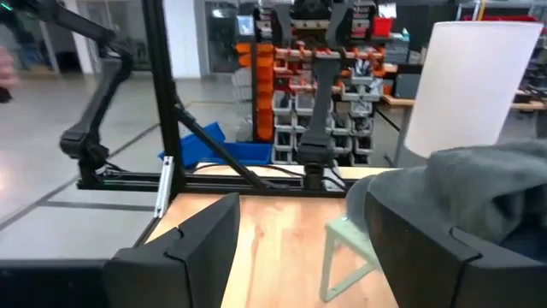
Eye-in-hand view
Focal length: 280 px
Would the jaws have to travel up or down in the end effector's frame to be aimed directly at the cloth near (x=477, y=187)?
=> down
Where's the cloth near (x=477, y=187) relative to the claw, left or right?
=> right
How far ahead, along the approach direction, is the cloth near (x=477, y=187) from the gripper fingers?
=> 109mm
